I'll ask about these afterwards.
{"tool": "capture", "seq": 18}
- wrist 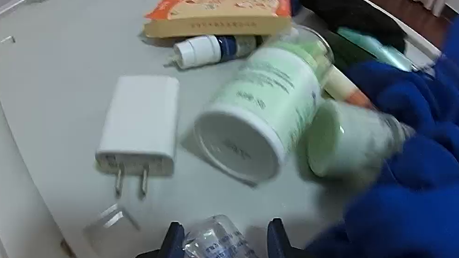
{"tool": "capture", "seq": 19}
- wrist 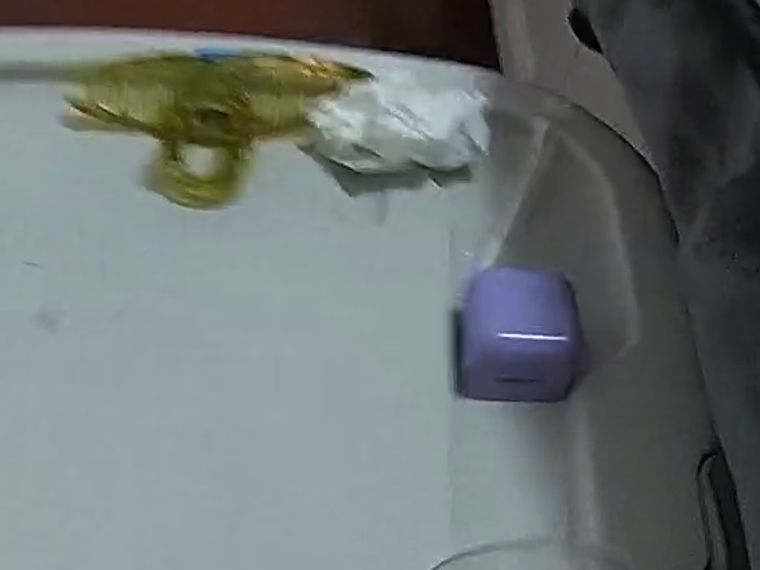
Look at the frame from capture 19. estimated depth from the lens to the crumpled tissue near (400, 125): 248 mm
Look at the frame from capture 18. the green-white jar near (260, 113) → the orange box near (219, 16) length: 107 mm
